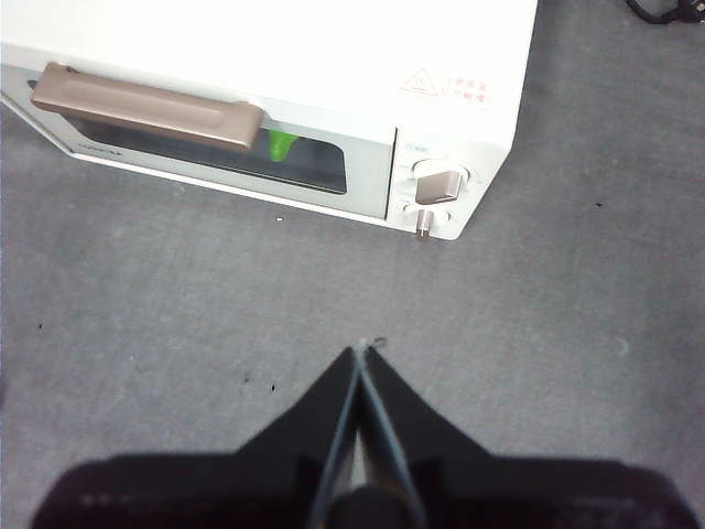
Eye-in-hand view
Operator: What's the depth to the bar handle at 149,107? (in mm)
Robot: 286
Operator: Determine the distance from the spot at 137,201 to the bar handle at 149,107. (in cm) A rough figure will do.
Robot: 21
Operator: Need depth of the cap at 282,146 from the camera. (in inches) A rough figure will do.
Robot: 14
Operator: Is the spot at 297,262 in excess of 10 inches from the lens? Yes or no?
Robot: Yes
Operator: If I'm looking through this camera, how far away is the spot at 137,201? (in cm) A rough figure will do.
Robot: 47
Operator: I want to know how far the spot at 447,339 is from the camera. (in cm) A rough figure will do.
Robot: 44
